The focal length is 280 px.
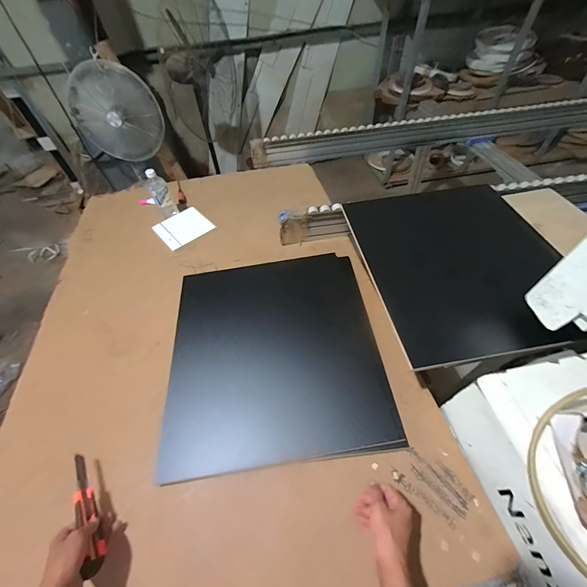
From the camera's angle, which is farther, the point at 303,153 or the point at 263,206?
the point at 303,153

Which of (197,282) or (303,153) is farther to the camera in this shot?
(303,153)

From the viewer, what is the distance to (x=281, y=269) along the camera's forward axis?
33.58 inches

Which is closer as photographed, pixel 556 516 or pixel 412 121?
pixel 556 516

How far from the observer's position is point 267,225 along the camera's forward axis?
1096mm

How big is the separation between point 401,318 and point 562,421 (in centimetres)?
45.4

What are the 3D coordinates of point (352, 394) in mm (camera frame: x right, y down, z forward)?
(172, 295, 808)

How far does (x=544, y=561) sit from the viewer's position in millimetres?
442

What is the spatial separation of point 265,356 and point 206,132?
1837 millimetres

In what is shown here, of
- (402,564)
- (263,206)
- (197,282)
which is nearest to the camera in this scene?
(402,564)

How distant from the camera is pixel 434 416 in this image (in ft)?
2.103

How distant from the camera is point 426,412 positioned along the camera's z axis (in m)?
0.645

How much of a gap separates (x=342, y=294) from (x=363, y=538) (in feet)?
1.892

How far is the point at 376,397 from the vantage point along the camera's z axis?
0.793 metres

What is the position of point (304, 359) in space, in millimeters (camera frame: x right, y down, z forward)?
(34, 197, 830)

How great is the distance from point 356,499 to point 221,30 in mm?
2720

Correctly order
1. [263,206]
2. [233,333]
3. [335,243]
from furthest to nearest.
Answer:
[263,206], [335,243], [233,333]

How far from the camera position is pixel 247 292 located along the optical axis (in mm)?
818

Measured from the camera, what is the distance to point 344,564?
1.602ft

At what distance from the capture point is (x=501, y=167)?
4.780ft

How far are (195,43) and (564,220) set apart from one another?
2.034 m

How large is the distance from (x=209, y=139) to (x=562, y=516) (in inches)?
94.71

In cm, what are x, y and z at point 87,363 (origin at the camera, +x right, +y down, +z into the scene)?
(-57.9, 19.7, 77.7)
